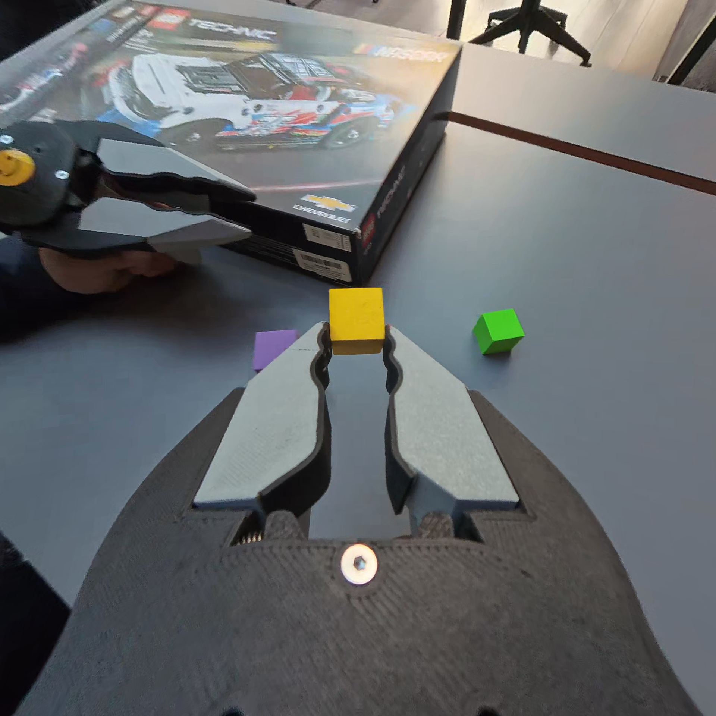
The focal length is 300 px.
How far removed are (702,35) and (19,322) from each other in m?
2.21

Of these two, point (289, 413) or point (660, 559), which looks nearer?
point (289, 413)

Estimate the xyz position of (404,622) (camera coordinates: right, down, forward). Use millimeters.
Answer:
(7, 38, 43)

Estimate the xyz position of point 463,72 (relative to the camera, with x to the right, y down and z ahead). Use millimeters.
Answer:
(144, -390, 410)

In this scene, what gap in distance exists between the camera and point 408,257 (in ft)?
0.97

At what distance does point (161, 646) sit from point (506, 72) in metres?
0.60

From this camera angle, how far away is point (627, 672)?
0.130ft

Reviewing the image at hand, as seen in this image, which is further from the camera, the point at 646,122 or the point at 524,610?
the point at 646,122

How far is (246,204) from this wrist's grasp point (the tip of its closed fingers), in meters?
0.16

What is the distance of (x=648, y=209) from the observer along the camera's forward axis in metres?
0.30

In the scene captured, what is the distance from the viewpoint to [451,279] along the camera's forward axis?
0.925 ft

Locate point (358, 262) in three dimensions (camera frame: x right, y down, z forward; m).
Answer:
(0.000, -0.077, 0.243)

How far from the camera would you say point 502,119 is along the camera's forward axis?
1.201 ft

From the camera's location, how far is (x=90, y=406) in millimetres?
256

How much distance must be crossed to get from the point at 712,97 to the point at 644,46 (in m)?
2.18

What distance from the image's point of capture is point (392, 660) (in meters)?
0.04

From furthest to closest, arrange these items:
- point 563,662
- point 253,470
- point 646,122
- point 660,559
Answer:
1. point 646,122
2. point 660,559
3. point 253,470
4. point 563,662

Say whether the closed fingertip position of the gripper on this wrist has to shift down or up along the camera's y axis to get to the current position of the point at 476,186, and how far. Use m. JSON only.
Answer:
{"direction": "up", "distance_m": 0.172}

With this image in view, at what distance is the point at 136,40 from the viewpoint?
354 millimetres

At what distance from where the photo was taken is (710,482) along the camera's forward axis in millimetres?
204

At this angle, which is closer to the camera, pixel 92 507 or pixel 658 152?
pixel 92 507

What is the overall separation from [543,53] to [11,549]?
8.883ft

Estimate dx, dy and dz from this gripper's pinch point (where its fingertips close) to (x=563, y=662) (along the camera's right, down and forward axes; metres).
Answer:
(0.028, 0.055, -0.113)

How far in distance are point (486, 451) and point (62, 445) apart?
324 mm

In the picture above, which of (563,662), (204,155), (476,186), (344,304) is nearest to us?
(563,662)

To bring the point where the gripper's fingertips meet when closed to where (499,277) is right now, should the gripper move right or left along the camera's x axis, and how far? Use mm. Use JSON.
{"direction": "right", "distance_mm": 132}

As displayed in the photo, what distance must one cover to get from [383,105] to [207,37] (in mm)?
252
